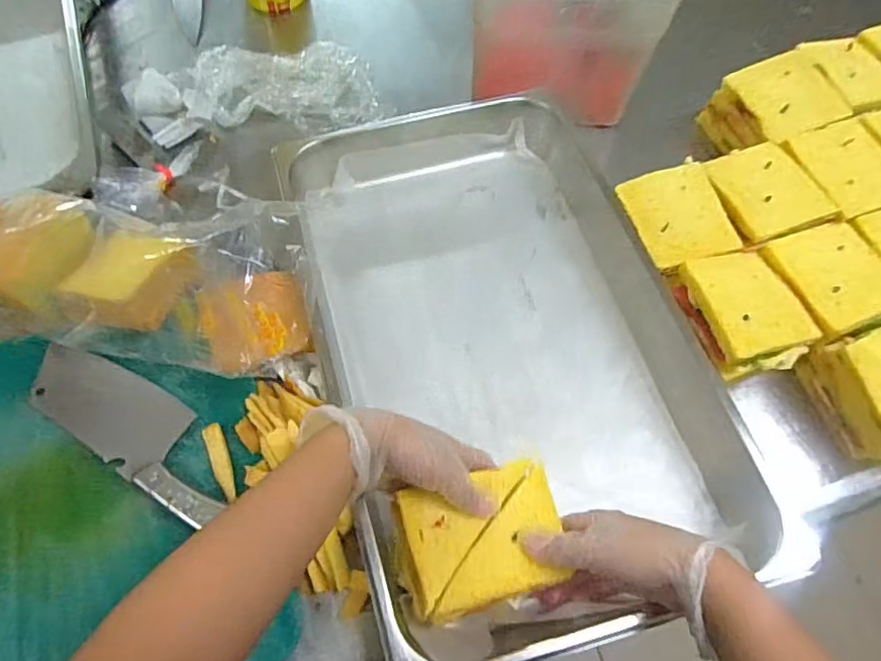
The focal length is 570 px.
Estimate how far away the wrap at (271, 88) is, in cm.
70.4
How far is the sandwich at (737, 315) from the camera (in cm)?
52.3
